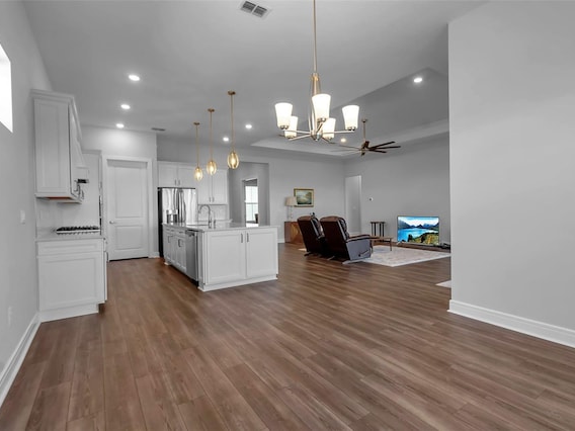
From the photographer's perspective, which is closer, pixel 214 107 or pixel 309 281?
pixel 309 281

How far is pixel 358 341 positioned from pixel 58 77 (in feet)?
17.2

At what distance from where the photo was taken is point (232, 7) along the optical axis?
2.94 metres

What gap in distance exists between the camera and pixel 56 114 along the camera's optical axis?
11.2ft

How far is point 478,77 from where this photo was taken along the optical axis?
291cm

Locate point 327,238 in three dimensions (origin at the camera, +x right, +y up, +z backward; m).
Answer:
(0.87, -0.49, -6.52)

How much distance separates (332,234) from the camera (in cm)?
631

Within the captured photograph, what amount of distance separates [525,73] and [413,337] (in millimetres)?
2512

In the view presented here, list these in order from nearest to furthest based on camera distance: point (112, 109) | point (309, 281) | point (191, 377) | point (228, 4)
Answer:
point (191, 377), point (228, 4), point (309, 281), point (112, 109)

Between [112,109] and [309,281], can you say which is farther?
[112,109]

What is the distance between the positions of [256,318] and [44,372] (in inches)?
66.9

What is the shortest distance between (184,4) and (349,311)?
3.48 m

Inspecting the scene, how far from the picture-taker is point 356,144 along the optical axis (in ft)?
32.9

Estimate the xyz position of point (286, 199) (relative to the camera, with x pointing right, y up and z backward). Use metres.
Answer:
(0.00, 0.53, -10.35)

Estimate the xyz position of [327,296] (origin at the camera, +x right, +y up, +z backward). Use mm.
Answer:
(519, -1045, -3883)

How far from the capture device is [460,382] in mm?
1891

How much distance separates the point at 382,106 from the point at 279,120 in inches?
164

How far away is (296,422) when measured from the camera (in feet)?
5.26

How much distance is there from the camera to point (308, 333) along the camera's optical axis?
276 centimetres

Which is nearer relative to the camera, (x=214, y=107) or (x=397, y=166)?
(x=214, y=107)

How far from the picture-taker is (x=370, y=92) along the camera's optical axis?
5184 millimetres

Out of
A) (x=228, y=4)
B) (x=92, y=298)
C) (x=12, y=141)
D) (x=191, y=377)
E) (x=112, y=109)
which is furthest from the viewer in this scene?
(x=112, y=109)

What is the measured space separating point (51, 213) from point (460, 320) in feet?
17.1
